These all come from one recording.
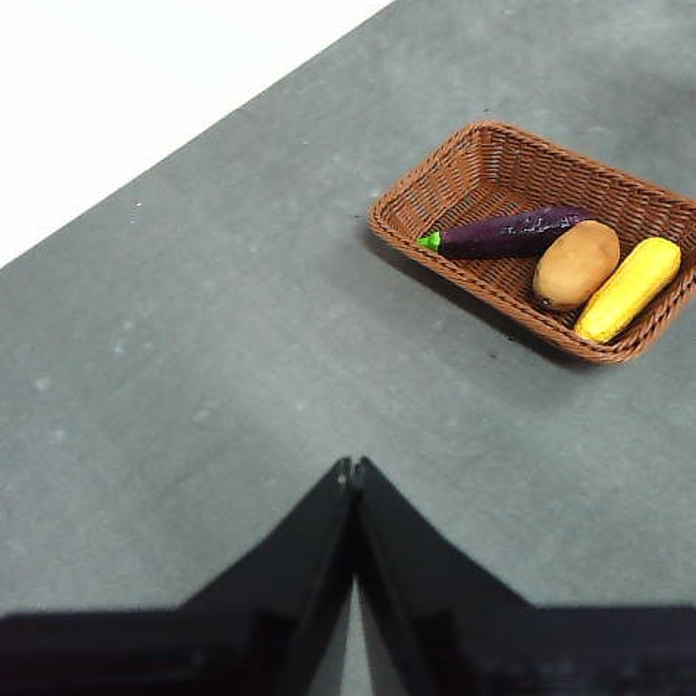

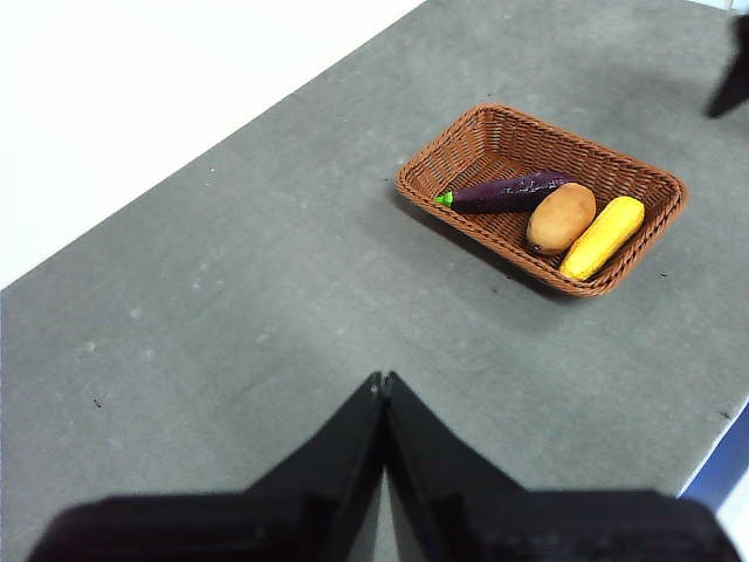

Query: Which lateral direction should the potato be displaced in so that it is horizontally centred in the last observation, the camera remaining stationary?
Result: left
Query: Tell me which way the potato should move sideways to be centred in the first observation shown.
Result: left
